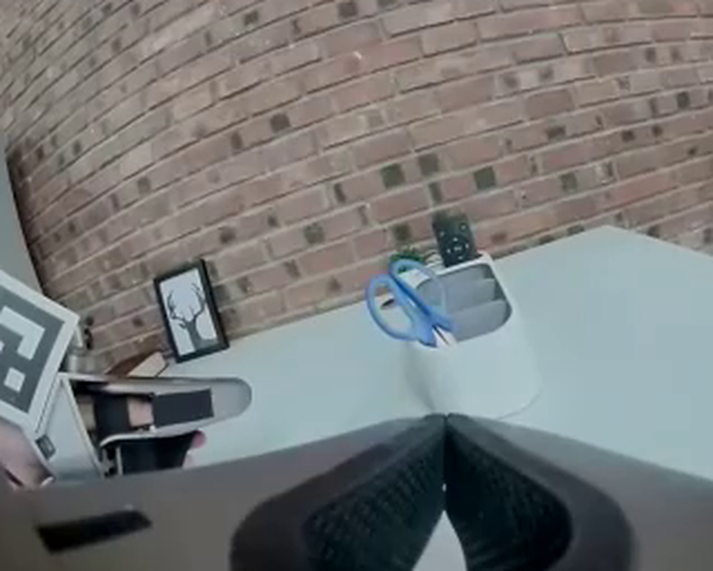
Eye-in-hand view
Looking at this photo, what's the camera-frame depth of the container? Approx. 0.246m
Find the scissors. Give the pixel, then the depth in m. x=404, y=302, 0.290m
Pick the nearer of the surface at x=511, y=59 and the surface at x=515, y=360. The surface at x=515, y=360
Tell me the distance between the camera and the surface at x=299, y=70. Approx. 0.622m
